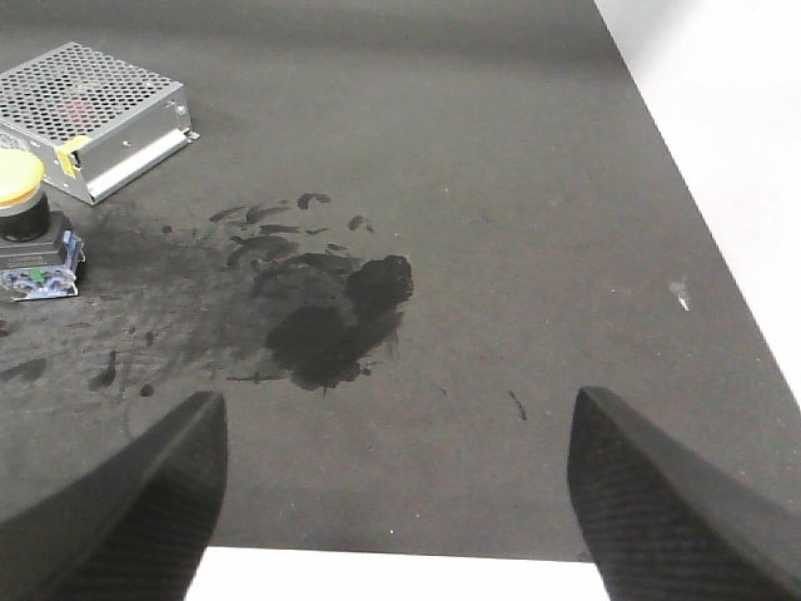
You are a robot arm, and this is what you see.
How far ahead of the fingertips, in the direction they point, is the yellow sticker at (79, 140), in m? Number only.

0.285

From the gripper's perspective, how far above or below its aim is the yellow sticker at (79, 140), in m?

up by 0.014

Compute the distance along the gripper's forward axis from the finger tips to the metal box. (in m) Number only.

0.311

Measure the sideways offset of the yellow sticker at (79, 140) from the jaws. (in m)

left by 0.192

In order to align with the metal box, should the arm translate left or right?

left

